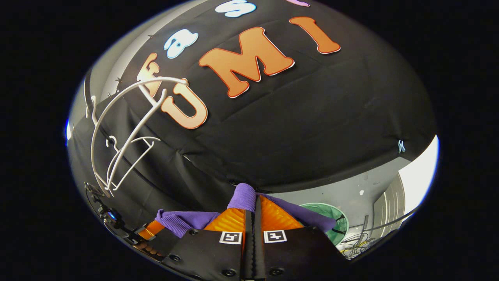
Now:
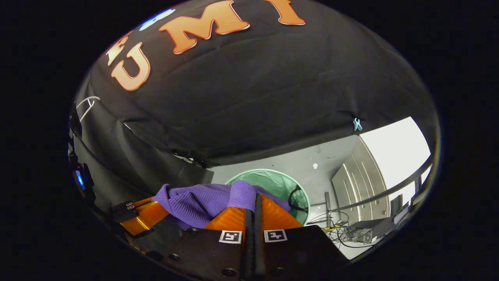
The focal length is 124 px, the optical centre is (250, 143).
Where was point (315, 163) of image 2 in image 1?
[361, 190]
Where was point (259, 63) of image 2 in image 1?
[311, 104]
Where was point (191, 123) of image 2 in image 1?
[251, 159]
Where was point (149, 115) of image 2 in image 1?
[210, 151]
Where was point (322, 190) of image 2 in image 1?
[364, 213]
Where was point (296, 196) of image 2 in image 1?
[339, 222]
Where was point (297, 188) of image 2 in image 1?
[341, 216]
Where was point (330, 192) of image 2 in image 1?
[370, 215]
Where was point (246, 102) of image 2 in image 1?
[303, 141]
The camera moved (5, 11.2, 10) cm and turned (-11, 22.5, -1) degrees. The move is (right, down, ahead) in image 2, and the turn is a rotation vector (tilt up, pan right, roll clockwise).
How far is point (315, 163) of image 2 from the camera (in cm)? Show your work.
In image 1: (361, 190)
Lens distortion: too large to triangulate
Estimated depth ≈ 100.1 cm
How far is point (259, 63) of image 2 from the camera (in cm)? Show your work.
In image 1: (311, 104)
Lens distortion: too large to triangulate
Estimated depth ≈ 50.8 cm
